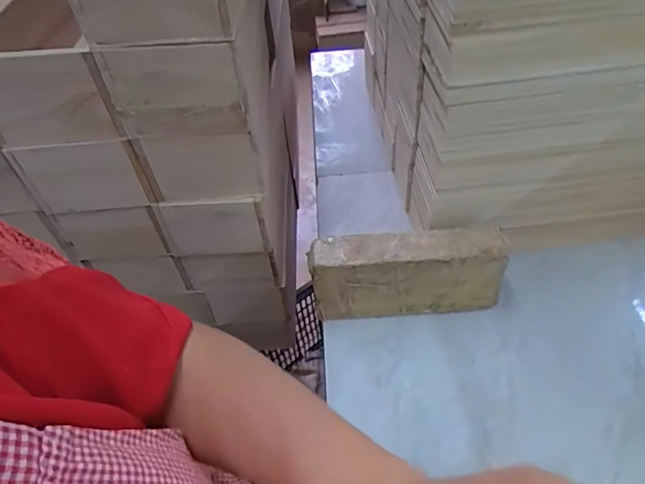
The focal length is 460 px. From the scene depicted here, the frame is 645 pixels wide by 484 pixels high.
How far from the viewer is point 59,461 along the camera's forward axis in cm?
18.6

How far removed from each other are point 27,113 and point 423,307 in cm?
44.6

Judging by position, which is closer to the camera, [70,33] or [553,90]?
[553,90]

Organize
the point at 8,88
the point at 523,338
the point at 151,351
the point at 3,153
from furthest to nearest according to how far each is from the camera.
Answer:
the point at 523,338, the point at 3,153, the point at 8,88, the point at 151,351

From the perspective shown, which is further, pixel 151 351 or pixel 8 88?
pixel 8 88

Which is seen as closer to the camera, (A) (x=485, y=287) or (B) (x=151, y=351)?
(B) (x=151, y=351)

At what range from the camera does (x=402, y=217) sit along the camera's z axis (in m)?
0.672

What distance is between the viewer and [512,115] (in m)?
0.423

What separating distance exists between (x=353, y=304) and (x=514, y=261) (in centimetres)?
21.8

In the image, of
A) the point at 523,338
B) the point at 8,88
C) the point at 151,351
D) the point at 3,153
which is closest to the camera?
the point at 151,351

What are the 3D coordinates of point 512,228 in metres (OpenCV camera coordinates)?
(0.228, -0.016, 0.549)

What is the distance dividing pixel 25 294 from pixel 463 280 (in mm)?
415

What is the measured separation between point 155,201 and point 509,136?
1.252ft

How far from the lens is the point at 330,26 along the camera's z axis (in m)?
2.189

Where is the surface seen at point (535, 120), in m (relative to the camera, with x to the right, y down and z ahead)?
(0.200, -0.114, 0.430)

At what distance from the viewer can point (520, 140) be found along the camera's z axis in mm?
445

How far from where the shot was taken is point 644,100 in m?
0.428

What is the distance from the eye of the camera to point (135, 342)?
26.4cm

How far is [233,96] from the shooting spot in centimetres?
44.1

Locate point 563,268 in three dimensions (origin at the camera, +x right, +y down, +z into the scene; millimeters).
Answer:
(301, 34, 572)

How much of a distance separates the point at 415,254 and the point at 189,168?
0.840ft

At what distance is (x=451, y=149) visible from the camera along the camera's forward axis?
44.7cm

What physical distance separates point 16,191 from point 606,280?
68.3cm
